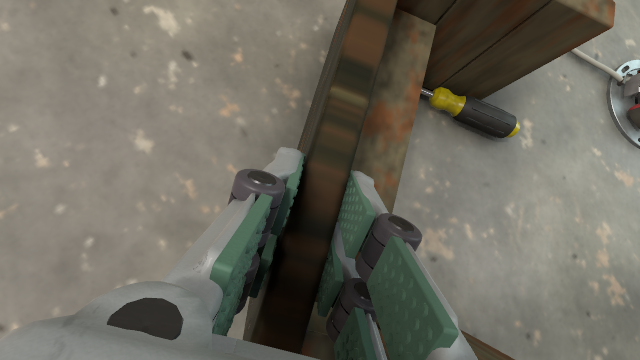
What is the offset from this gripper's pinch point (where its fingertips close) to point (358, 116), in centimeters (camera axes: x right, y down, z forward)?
(2.3, -4.9, 0.4)

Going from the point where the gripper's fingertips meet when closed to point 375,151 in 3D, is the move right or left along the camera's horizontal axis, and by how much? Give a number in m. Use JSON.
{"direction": "right", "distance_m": 0.045}

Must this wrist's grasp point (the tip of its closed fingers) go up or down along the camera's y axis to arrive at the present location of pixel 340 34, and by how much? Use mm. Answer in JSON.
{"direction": "up", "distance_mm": 112}

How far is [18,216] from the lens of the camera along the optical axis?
8.94 inches

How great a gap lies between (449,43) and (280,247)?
232 mm

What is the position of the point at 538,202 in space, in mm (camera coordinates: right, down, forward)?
(251, 26, 317)

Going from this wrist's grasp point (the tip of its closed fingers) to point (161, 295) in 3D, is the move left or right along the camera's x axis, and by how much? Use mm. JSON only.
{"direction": "left", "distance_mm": 17}

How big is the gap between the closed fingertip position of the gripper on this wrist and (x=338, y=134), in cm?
4.2

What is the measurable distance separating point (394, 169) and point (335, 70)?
0.093 metres

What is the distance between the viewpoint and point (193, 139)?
26.1cm

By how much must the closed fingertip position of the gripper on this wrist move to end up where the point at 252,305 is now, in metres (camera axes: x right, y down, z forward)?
(-0.036, 0.056, 0.037)

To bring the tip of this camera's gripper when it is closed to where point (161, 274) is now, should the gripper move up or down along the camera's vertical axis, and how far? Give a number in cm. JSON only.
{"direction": "down", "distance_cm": 6.3}

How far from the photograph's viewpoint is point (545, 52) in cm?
22.2

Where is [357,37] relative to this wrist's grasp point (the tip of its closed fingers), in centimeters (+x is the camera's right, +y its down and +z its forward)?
(2.3, -9.0, 1.0)

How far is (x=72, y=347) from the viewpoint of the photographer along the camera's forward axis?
27 millimetres

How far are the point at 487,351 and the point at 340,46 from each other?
209mm

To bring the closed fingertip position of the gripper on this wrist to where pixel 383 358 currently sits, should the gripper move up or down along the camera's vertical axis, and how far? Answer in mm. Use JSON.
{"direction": "down", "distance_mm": 33}

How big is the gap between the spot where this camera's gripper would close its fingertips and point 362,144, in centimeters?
9.1

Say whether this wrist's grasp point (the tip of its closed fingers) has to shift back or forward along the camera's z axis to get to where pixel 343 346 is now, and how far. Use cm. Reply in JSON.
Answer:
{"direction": "back", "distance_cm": 3.5}

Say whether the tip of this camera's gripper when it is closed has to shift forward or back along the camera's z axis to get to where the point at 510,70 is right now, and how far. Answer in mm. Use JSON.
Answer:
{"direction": "forward", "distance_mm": 123}
